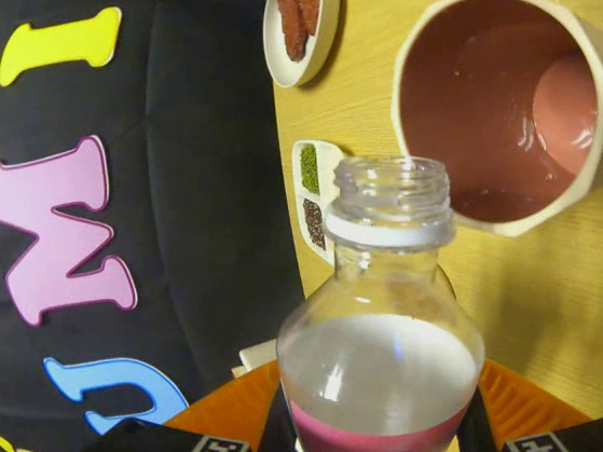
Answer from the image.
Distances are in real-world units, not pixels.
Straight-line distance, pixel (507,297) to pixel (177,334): 64.5 cm.
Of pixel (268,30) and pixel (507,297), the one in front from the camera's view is pixel (507,297).
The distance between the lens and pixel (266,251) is 72.0 cm.
